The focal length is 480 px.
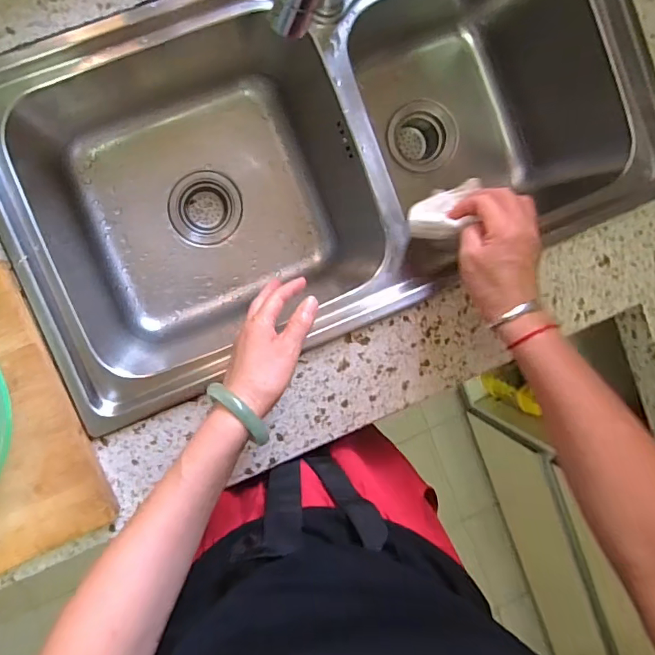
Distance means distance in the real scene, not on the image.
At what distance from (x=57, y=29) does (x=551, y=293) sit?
62.0 centimetres

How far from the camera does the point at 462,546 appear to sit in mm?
1583

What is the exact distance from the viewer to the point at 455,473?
1.571 metres

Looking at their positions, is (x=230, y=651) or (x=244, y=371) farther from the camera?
(x=244, y=371)

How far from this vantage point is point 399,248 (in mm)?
561

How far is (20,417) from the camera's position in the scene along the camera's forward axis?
44.7 centimetres

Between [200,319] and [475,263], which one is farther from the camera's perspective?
[200,319]

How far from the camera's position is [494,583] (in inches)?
62.73

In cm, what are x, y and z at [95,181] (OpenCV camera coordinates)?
(-33.5, -21.0, 62.3)

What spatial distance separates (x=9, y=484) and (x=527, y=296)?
1.752 ft

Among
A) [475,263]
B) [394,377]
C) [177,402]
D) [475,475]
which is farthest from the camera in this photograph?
[475,475]

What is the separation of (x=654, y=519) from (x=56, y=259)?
65.0 centimetres

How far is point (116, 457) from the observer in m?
0.507

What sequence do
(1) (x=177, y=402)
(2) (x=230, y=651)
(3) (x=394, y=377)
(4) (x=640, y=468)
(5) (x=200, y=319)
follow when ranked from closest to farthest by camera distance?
(2) (x=230, y=651), (4) (x=640, y=468), (1) (x=177, y=402), (3) (x=394, y=377), (5) (x=200, y=319)

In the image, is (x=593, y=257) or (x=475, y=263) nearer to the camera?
(x=475, y=263)

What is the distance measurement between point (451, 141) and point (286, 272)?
0.328 metres

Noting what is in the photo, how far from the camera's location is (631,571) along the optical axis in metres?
0.383

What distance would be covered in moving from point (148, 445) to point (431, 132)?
0.640 meters

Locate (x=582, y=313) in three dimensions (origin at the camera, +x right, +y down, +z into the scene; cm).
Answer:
(29.2, -2.3, 62.2)

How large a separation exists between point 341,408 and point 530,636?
1377 mm

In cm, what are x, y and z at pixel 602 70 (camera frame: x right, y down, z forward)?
(32.6, -31.5, 60.5)

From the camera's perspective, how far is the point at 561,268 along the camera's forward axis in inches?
23.91

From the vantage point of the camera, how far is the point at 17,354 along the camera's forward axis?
0.441 m
